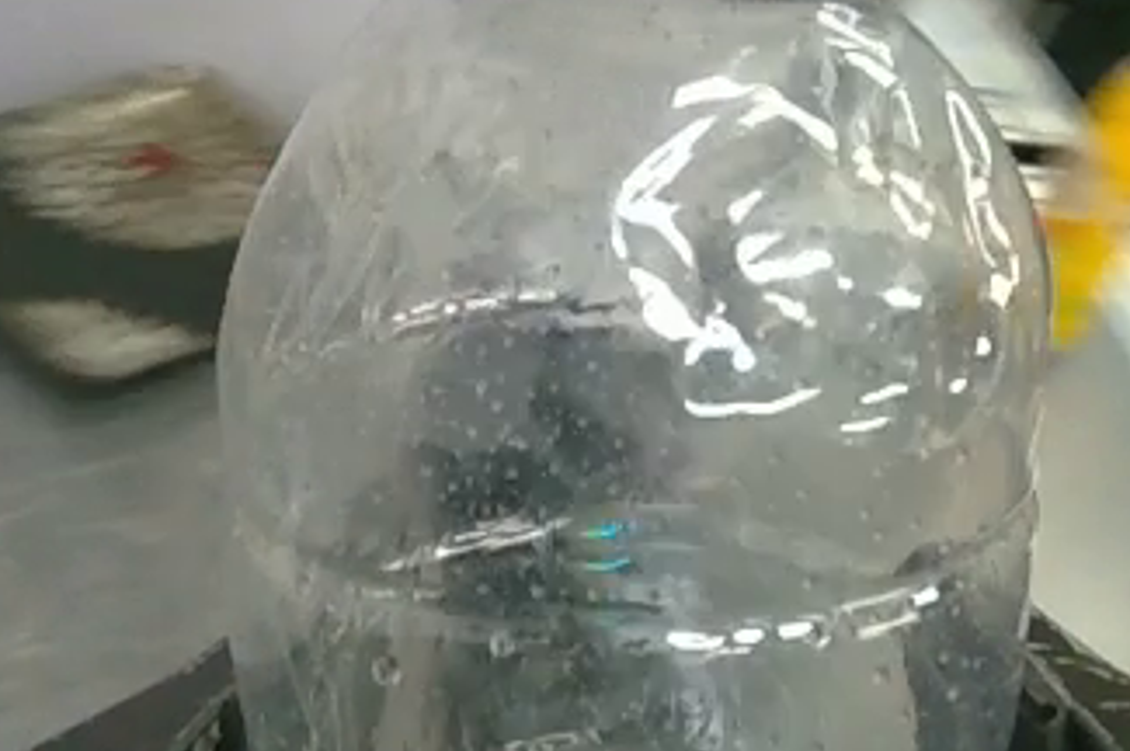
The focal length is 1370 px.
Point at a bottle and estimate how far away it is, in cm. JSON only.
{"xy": [631, 349], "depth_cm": 7.4}
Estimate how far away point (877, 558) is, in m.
0.08
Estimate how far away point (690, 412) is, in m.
0.07
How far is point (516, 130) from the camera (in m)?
0.08
